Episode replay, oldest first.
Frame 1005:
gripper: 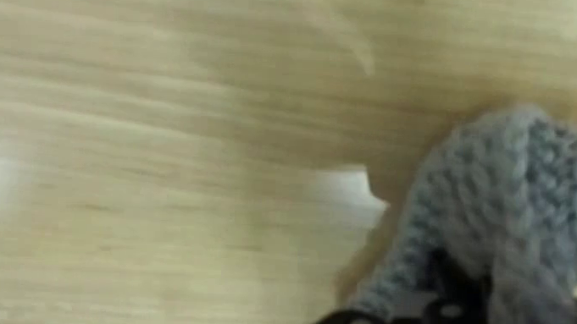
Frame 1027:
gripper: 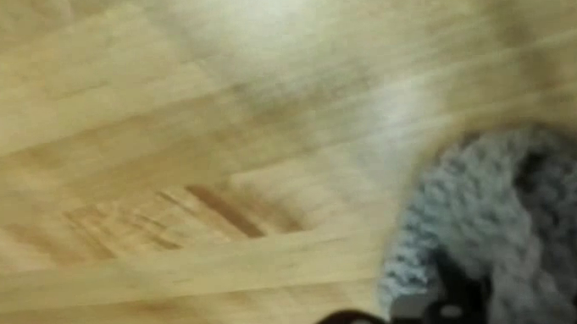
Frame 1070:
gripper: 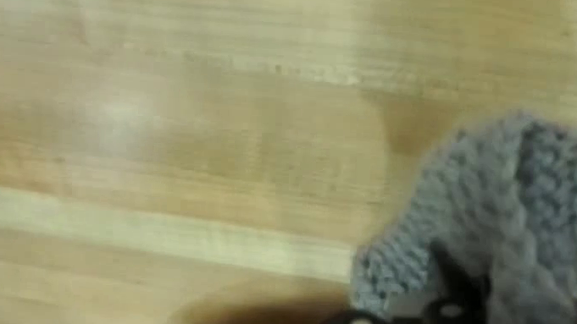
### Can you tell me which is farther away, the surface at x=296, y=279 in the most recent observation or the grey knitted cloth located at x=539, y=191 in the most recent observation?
the surface at x=296, y=279 in the most recent observation

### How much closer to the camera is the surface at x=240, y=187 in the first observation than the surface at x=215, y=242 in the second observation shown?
1.7 in

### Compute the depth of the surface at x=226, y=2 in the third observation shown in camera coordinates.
roughly 8.7 in

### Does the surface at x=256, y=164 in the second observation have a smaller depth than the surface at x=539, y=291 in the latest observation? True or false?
false

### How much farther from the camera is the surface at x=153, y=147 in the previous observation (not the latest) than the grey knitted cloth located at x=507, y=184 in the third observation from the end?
1.8 in

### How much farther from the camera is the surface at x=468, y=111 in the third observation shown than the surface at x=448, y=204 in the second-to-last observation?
3.3 in

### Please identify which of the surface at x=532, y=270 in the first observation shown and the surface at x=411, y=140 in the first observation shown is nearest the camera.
the surface at x=532, y=270 in the first observation shown

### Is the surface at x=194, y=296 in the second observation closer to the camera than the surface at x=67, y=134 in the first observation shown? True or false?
false

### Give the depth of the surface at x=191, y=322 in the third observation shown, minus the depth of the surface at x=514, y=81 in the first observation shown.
7.9 in

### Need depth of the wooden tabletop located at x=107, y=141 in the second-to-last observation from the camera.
roughly 6.9 in

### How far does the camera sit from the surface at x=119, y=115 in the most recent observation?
roughly 10.3 in

